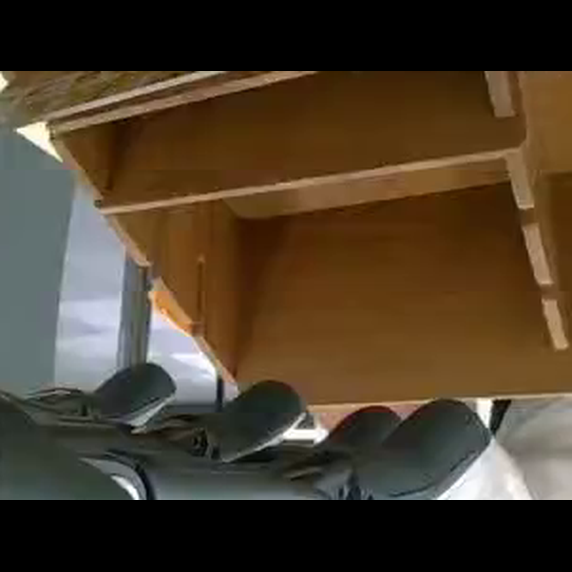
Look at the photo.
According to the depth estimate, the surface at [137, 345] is 1664 mm from the camera.
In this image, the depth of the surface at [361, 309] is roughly 245 mm.
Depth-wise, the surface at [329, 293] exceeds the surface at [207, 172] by 58 mm.
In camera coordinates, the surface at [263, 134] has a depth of 190 mm.
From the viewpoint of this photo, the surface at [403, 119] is 176 mm away.
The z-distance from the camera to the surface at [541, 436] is 856 mm.
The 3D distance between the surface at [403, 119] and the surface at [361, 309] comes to 81 mm.
